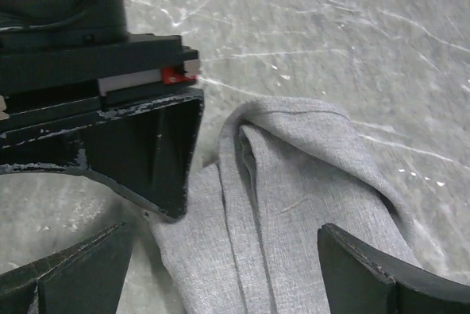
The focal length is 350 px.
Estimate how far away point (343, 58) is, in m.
0.295
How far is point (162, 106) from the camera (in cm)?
14.8
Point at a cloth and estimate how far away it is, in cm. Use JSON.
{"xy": [294, 179], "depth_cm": 23.1}
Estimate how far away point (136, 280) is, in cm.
21.1
